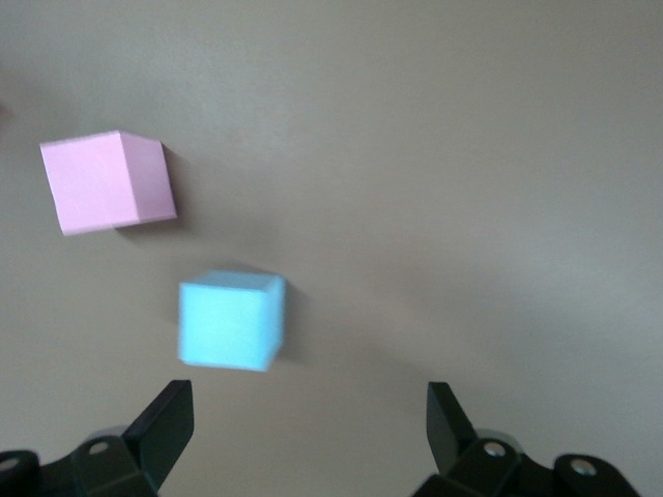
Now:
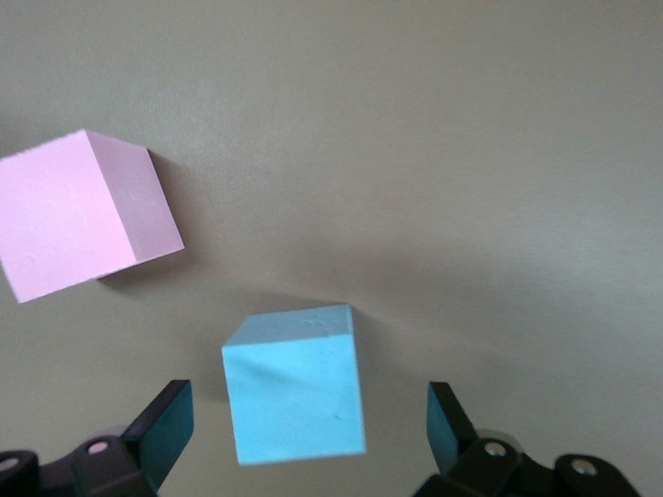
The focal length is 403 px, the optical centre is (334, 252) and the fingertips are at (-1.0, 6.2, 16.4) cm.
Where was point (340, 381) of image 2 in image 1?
[252, 321]
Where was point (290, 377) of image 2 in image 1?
[221, 311]
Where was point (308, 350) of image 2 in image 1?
[234, 296]
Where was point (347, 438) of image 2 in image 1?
[251, 358]
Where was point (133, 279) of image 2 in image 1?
[139, 232]
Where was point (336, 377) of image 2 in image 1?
[249, 317]
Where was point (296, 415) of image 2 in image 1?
[222, 337]
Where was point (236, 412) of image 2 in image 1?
[185, 327]
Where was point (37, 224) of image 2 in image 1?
[81, 186]
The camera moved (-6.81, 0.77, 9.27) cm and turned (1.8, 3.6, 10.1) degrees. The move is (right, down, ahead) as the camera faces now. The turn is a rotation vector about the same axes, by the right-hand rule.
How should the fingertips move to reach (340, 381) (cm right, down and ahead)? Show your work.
Same point in image 1: (252, 321)
Lens distortion: small
Corrected for the turn = (252, 321) rotated by (-1.8, -3.6, -10.1) degrees = (240, 351)
Parallax in x = 240 - 340 = -100 px
Pixels from centre = 240 - 334 = -94 px
Depth = (focal length · move right - pixels from centre · move ahead) / parallax = (403 · (-6.81) - (-94) · 9.27) / (-100) = (-2744.43 - (-871.38)) / (-100) = -1873.05 / (-100) = 18.7 cm
Right of the camera = (x - centre x) · depth / focal length = (340 - 334) · 18.7 / 403 = 0.3 cm
Down from the camera = (y - centre y) · depth / focal length = (381 - 252) · 18.7 / 403 = 6.0 cm
From the fingertips = (right, down, depth) - fingertips = (0.3, 6.0, 18.7) - (-1.0, 6.2, 16.4) = (1.3, -0.2, 2.3) cm
Would the fingertips close on that exact spot? no
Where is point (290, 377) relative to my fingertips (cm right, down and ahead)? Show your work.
Same point in image 1: (221, 311)
Lens distortion: small
Corrected for the turn = (221, 311) rotated by (-1.8, -3.6, -10.1) degrees = (206, 347)
Parallax in x = 206 - 290 = -84 px
Pixels from centre = 206 - 334 = -128 px
Depth = (focal length · move right - pixels from centre · move ahead) / parallax = (403 · (-6.81) - (-128) · 9.27) / (-84) = (-2744.43 - (-1186.56)) / (-84) = -1557.87 / (-84) = 18.5 cm
Right of the camera = (x - centre x) · depth / focal length = (290 - 334) · 18.5 / 403 = -2.0 cm
Down from the camera = (y - centre y) · depth / focal length = (377 - 252) · 18.5 / 403 = 5.7 cm
From the fingertips = (right, down, depth) - fingertips = (-2.0, 5.7, 18.5) - (-1.0, 6.2, 16.4) = (-1.0, -0.5, 2.1) cm
Would the fingertips close on that exact spot? no
